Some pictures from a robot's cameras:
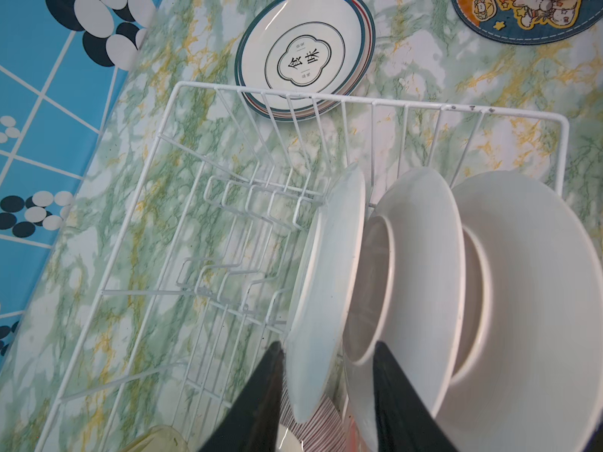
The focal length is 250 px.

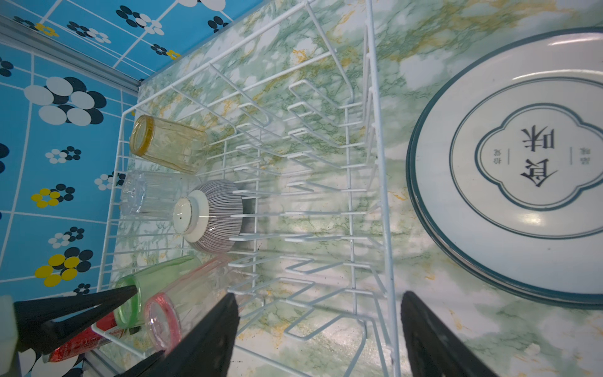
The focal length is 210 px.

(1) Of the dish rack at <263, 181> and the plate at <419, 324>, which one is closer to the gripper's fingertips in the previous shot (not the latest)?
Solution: The plate
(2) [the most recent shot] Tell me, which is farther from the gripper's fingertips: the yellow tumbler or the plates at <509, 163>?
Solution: The yellow tumbler
